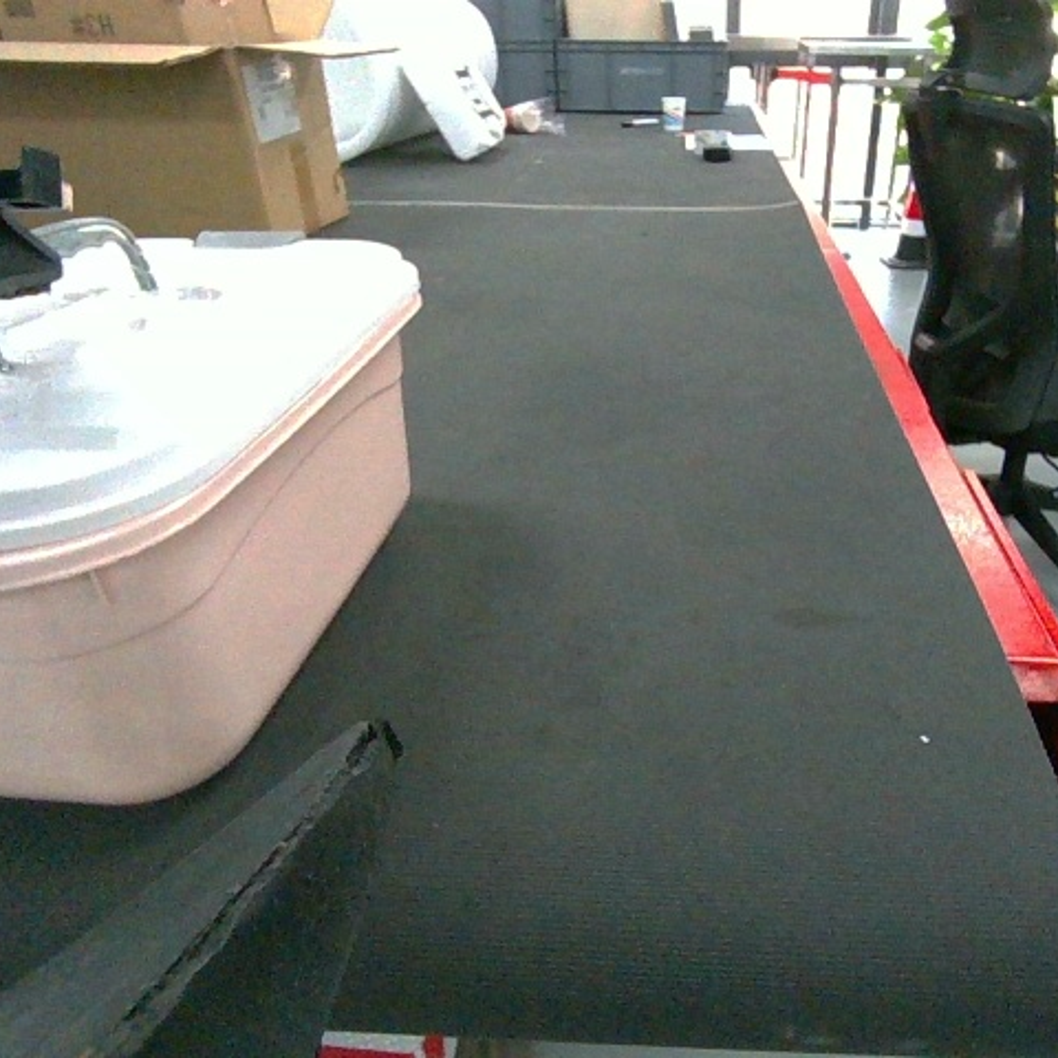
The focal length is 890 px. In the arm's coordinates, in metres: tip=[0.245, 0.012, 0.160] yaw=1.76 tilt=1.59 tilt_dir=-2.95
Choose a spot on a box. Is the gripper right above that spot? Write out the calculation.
Box: at (166, 640)
Where the gripper would land: below the image
Gap right in the image ≈ -0.190 m
Gap up in the image ≈ 0.181 m
Image right, in the arm's axes = (cos(yaw), sin(yaw)) = (cos(1.76), sin(1.76)) = (-0.188, 0.982)
Image up, in the arm's axes = (-sin(yaw), cos(yaw)) = (-0.982, -0.188)
Move = gap right × image right + gap up × image up = -0.190 × (-0.188, 0.982) + 0.181 × (-0.982, -0.188) = (-0.142, -0.221) m
Goal = tip + move = (0.245, 0.012) + (-0.142, -0.221) = (0.103, -0.209) m
Distance to move = √((-0.142)² + (-0.221)²) = 0.263 m
Lined up (within 0.02 m)? 0.263 ≥ 0.02, so no
